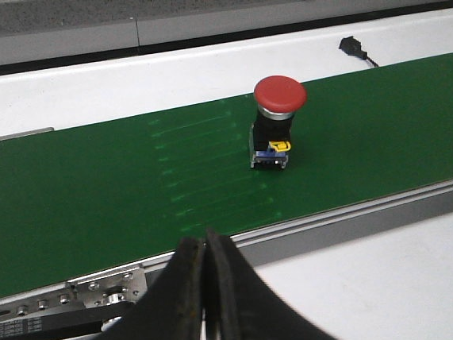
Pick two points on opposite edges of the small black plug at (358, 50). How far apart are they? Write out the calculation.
Actual span ≈ 4.3 cm
Endpoints: (342, 39), (367, 57)
Span in the image = √((367 - 342)² + (57 - 39)²) = 31 px
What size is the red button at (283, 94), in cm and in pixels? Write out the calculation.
Actual span ≈ 3.7 cm
Endpoints: (254, 94), (306, 94)
Span in the image = 306 - 254 = 52 px
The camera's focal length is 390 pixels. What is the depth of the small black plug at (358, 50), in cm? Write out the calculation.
Distance = focal length · actual span / span in the image = 390 · 4.3 / 31 = 54.1 cm
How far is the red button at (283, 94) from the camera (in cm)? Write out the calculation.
Distance = focal length · actual span / span in the image = 390 · 3.7 / 52 = 27.8 cm
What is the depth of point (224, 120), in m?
0.37
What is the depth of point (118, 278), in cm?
28.5
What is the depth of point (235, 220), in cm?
30.6
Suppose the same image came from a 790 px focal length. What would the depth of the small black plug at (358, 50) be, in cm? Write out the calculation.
Distance = focal length · actual span / span in the image = 790 · 4.3 / 31 = 109.6 cm
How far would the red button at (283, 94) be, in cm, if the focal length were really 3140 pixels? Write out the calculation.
Distance = focal length · actual span / span in the image = 3140 · 3.7 / 52 = 223.4 cm
